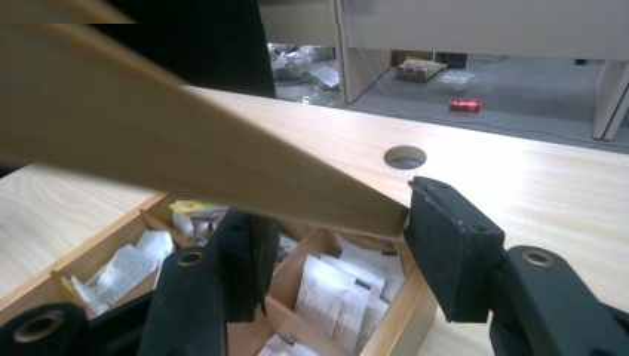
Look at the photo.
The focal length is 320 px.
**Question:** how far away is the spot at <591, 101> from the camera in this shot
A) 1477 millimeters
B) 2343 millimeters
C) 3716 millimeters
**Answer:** A

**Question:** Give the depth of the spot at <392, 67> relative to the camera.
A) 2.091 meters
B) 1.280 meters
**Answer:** A

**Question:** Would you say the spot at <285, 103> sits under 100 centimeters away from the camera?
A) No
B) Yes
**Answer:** B

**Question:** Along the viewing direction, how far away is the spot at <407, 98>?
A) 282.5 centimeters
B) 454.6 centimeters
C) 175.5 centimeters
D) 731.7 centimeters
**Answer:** C

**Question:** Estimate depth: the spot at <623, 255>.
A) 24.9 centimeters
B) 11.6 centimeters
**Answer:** A

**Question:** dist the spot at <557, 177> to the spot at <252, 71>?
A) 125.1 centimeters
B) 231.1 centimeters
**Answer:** A

